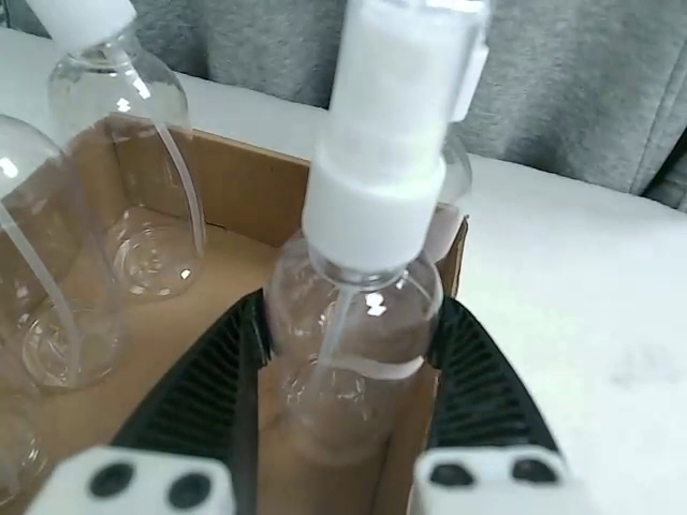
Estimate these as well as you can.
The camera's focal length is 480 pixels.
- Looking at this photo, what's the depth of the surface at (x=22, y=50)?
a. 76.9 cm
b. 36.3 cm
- b
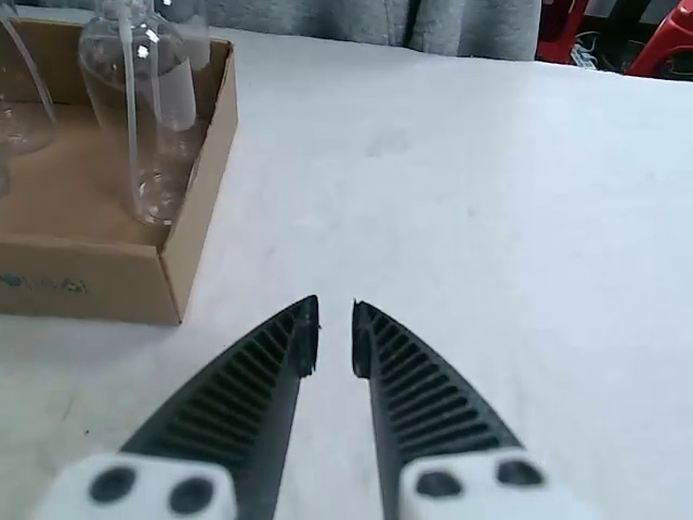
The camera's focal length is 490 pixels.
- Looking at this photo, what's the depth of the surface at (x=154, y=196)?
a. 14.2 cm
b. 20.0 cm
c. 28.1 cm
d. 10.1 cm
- c
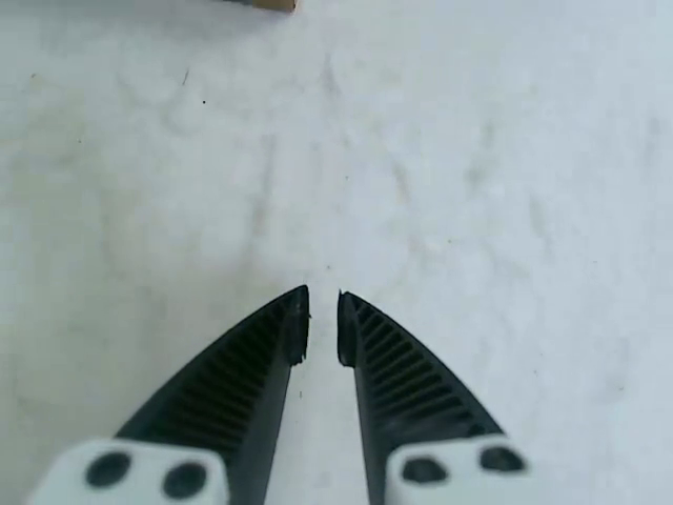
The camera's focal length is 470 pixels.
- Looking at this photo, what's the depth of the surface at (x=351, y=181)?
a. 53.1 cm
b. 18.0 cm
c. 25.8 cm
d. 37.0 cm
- b
